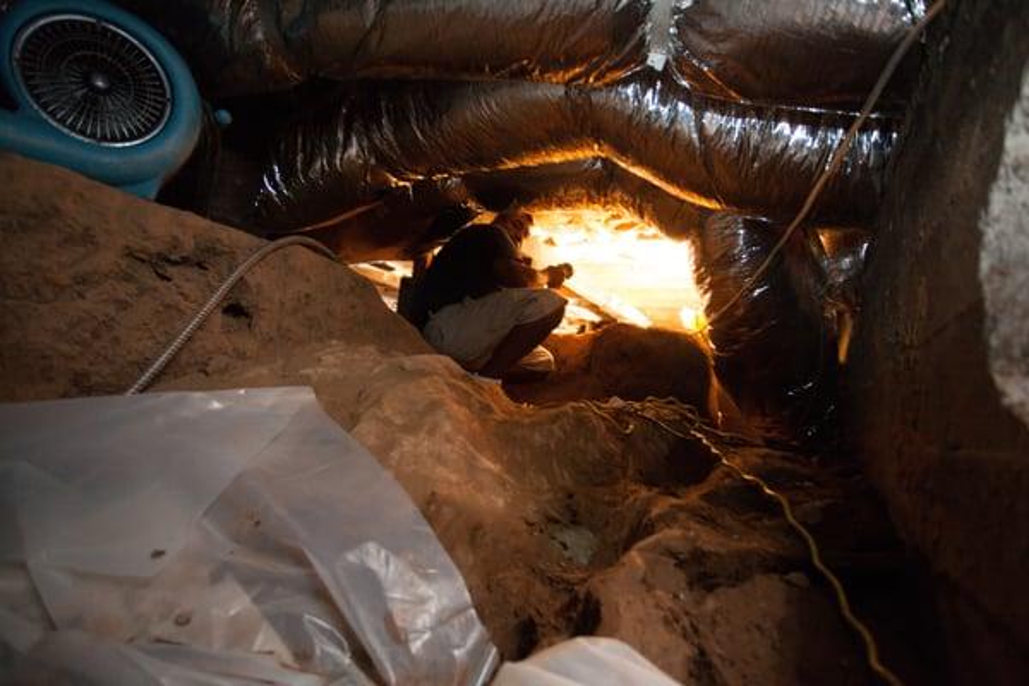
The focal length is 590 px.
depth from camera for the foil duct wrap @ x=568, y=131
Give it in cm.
In camera coordinates, the foil duct wrap @ x=568, y=131 has a depth of 268.2 cm.
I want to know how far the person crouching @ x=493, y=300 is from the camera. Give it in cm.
The range from the camera to the person crouching @ x=493, y=300 is 331.3 cm.
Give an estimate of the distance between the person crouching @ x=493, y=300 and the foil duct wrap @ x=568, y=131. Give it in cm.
The segment joining the person crouching @ x=493, y=300 and the foil duct wrap @ x=568, y=131 has a length of 103.2 cm.
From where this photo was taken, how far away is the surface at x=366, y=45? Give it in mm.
The surface at x=366, y=45 lies at roughly 2505 mm from the camera.
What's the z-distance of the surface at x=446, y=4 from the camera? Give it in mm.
The camera sees the surface at x=446, y=4 at a depth of 2368 mm.
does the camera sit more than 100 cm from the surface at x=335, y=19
Yes.
